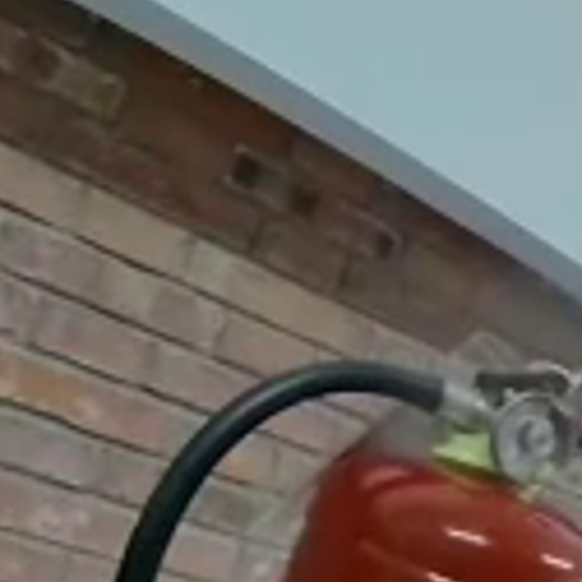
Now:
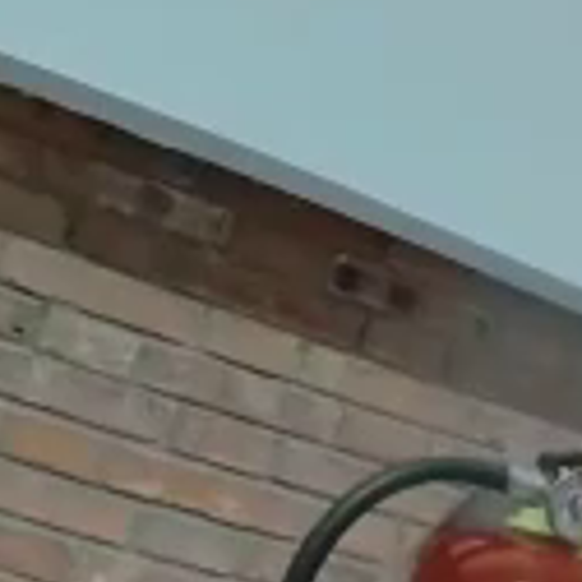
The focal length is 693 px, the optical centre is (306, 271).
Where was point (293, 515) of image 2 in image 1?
[162, 427]
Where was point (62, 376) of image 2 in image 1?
out of view
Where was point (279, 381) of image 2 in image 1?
[157, 277]
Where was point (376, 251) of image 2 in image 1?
[280, 145]
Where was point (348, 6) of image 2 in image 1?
out of view
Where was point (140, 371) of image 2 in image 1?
[1, 252]
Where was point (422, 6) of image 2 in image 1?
out of view
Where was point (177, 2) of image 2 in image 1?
out of view
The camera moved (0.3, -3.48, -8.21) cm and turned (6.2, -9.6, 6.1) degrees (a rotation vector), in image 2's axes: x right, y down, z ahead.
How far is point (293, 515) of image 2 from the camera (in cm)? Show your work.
In image 1: (162, 427)
Lens distortion: too large to triangulate
Depth ~ 78.8 cm
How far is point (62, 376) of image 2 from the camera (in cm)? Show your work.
In image 1: out of view, so can't triangulate
Depth ~ 73.8 cm
